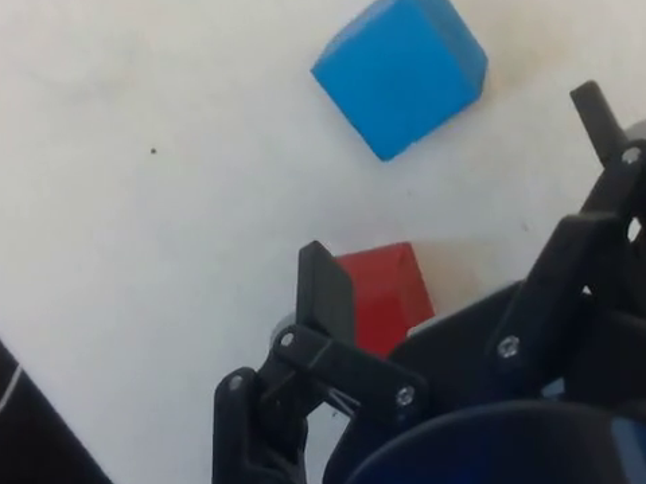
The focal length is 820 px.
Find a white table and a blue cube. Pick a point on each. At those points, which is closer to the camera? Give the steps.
White table: at (124, 136), depth ~ 41.4 cm
Blue cube: at (399, 61), depth ~ 31.6 cm
Compare the depths: 31.6 < 41.4
Closer: blue cube
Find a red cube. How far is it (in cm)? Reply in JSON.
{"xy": [385, 297], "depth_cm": 37.8}
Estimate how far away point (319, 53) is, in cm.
37.2
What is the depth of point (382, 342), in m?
0.389
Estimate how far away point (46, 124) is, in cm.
41.9
